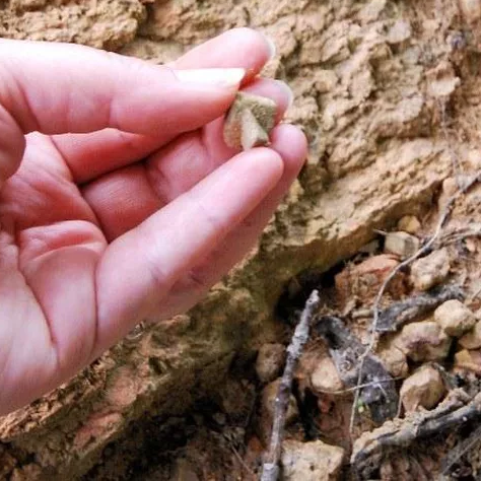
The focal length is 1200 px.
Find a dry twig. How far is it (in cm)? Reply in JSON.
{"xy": [412, 259], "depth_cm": 52.2}
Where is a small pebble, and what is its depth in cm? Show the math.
Position in the image: (423, 341)
Endpoints: (394, 339), (451, 344)
Size in pixels = sqrt((451 - 394)^2 + (344 - 339)^2) = 57 px
Physical size: about 2.4 cm
Distance from the camera = focal length * physical size / size in pixels = 1200 * 2.4 / 57 = 50.5 cm
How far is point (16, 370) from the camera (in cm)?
41.3
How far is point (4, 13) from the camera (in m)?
0.520
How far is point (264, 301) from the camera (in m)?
0.520
